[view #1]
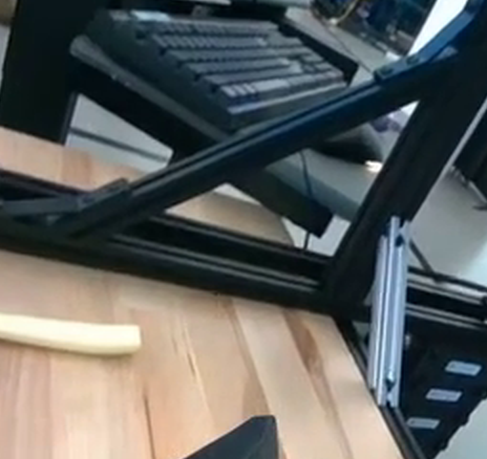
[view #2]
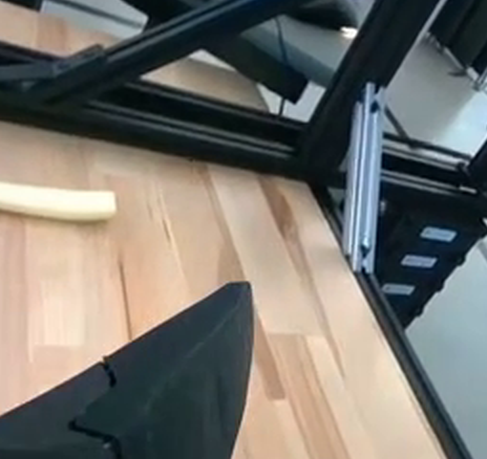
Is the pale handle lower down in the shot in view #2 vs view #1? no
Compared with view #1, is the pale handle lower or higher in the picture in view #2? higher
